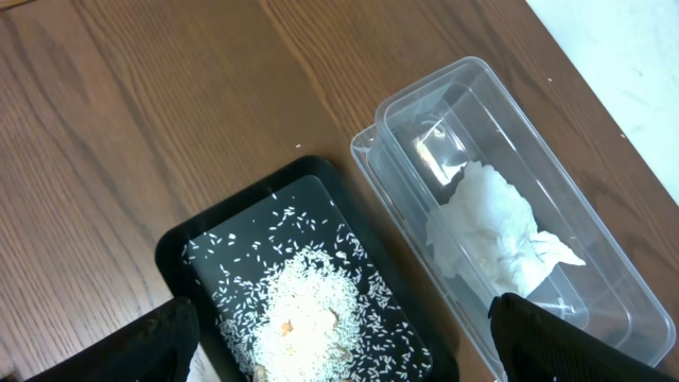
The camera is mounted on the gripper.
Straight-line range from the fingertips to the black tray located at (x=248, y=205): 0.29 metres.
